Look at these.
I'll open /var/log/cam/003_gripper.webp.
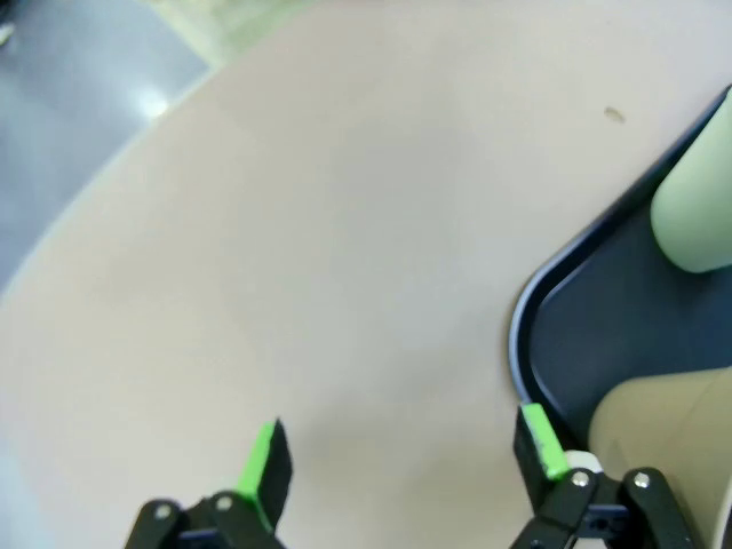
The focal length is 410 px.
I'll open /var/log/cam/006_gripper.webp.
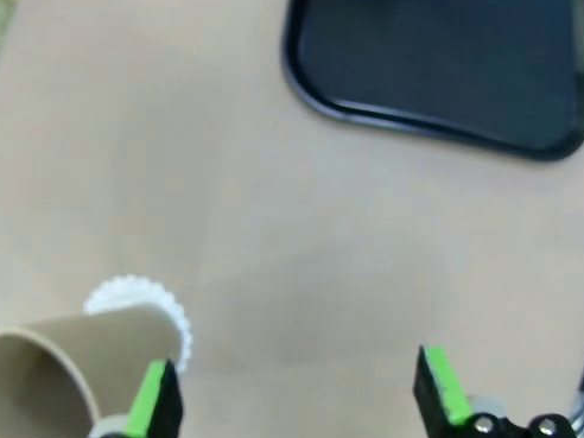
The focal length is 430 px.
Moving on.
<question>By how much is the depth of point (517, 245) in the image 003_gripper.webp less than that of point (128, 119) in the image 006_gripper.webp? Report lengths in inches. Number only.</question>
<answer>3.8</answer>
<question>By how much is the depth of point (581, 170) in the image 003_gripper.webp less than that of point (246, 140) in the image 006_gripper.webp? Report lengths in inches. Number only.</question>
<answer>3.5</answer>
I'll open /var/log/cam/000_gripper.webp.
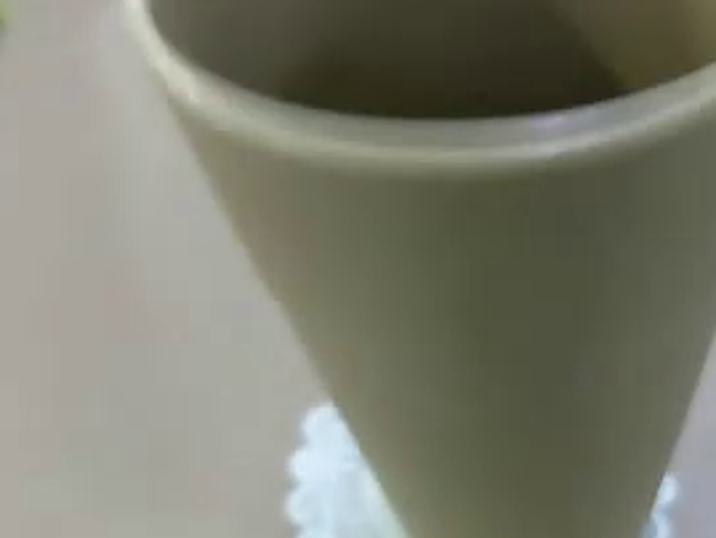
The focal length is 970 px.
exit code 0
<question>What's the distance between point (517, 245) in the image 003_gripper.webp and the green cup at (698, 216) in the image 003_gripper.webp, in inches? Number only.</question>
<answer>4.4</answer>
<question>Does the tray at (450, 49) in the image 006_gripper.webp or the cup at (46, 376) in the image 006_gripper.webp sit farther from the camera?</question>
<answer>tray</answer>
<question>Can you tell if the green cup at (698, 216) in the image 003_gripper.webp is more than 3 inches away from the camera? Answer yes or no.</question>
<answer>Yes</answer>
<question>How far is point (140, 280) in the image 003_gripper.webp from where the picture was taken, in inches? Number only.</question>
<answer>11.5</answer>
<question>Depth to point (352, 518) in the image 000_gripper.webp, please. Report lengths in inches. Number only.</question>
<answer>9.4</answer>
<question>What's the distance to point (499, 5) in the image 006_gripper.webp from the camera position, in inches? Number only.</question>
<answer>12.3</answer>
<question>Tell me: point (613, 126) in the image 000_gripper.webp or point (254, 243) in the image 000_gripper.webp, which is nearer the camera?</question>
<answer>point (613, 126) in the image 000_gripper.webp</answer>
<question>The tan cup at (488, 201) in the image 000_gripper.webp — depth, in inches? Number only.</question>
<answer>3.7</answer>
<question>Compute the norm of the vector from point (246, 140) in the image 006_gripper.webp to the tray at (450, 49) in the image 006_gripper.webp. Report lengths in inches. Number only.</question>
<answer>7.1</answer>
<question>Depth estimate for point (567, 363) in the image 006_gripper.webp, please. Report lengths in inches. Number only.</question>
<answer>11.9</answer>
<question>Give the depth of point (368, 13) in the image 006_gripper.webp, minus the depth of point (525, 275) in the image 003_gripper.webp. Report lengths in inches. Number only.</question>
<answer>3.4</answer>
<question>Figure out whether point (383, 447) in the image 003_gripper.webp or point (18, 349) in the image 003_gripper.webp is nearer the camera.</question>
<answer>point (383, 447) in the image 003_gripper.webp</answer>
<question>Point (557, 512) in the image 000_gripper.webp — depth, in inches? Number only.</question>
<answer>6.5</answer>
